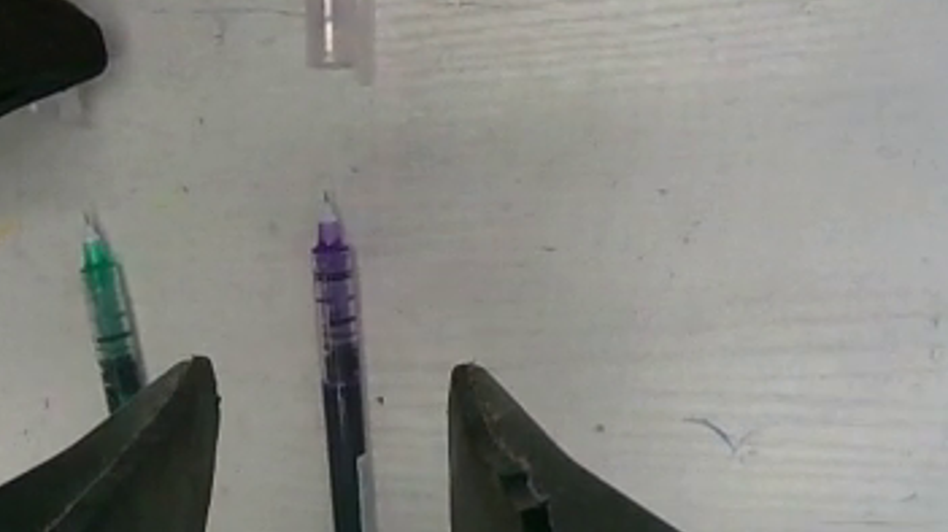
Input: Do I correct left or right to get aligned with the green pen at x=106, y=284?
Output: Left.
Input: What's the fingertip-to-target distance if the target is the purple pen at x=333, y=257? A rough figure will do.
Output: 10 cm.
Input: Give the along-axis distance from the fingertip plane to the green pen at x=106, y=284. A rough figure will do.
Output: 8 cm.
